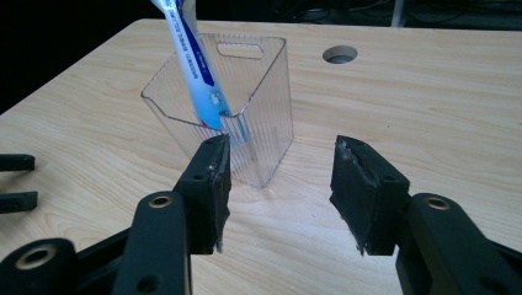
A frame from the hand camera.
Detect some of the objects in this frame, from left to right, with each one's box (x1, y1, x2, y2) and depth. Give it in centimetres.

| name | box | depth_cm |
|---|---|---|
| clear plastic container | [142, 34, 293, 188] | 26.9 |
| blue toothpaste tube | [151, 0, 230, 130] | 24.6 |

